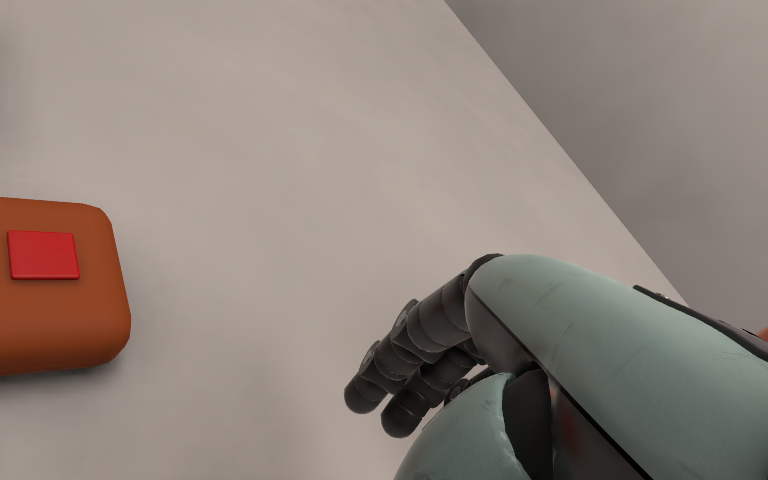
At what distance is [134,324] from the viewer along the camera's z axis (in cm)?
28.6

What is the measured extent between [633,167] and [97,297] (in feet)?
4.765

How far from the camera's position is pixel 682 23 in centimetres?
137.6

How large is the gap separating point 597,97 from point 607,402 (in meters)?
1.619

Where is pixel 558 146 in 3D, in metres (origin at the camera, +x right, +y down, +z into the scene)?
(0.296, -0.159, 0.936)

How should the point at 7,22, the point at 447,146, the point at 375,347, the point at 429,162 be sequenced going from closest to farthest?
the point at 375,347 < the point at 7,22 < the point at 429,162 < the point at 447,146

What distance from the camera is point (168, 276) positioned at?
318 mm

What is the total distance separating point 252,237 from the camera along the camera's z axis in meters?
0.377

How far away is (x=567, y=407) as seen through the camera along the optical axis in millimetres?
77

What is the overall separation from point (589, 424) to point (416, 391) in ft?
0.444

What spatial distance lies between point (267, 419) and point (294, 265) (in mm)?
118

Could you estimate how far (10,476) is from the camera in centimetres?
21.5

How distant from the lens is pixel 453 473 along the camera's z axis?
0.085 metres

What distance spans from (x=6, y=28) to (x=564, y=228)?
0.606 meters

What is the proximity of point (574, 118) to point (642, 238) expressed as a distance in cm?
39.6

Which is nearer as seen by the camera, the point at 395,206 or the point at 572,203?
the point at 395,206

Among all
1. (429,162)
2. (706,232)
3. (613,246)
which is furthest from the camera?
(706,232)

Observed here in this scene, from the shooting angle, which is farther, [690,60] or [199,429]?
[690,60]

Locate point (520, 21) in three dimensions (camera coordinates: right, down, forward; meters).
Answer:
(0.427, -0.684, 1.728)

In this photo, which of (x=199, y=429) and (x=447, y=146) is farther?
(x=447, y=146)

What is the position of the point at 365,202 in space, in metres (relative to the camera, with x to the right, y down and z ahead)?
(-0.016, -0.033, 0.485)

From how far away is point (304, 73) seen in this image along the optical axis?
0.580 m

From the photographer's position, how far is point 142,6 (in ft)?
1.598
